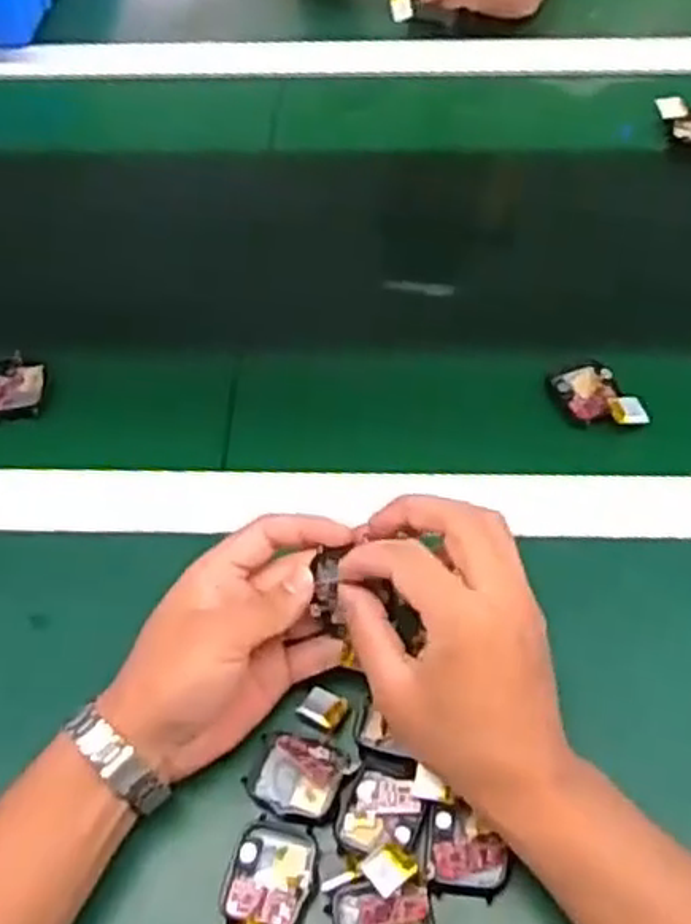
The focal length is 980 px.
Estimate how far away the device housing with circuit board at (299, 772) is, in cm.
47.0
